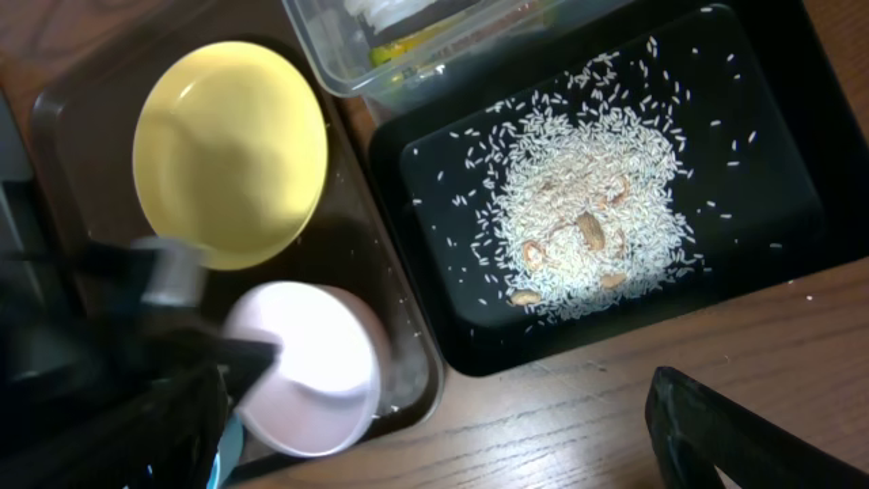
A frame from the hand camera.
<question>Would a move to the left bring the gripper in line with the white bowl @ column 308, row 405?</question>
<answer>yes</answer>
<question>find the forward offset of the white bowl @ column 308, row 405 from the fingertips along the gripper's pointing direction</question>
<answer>179mm</answer>
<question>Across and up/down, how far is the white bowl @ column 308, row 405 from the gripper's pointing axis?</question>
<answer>left 93mm / down 179mm</answer>
